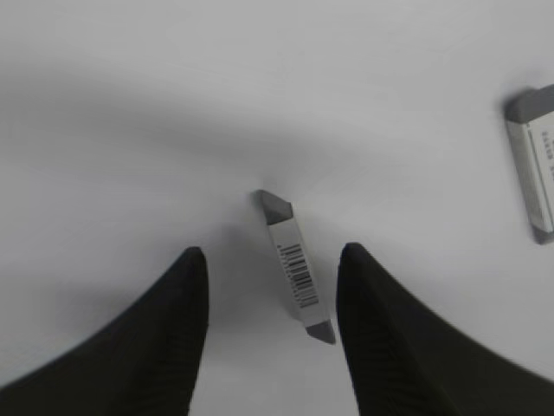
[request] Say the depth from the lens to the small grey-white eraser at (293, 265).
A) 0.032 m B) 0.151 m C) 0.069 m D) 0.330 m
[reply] B) 0.151 m
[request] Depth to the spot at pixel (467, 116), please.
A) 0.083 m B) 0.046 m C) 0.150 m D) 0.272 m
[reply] C) 0.150 m
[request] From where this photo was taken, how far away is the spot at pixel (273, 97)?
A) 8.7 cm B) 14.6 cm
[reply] B) 14.6 cm
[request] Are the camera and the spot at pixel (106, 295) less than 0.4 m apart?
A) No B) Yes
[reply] B) Yes
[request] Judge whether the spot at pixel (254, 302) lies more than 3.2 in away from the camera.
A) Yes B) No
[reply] A) Yes
